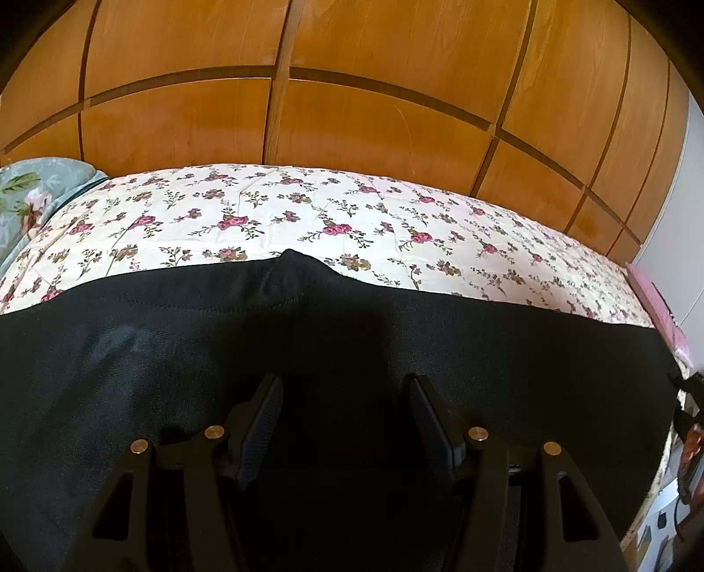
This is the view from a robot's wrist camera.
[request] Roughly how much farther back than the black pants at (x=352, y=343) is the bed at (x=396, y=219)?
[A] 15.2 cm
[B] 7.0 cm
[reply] [A]
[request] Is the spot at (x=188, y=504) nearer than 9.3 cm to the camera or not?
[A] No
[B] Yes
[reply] [B]
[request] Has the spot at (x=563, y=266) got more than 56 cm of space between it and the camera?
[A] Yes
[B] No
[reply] [B]
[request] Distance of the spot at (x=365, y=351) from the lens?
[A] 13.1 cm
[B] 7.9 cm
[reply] [A]
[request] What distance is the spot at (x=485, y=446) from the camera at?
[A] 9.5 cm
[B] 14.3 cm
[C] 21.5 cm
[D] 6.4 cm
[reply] [D]
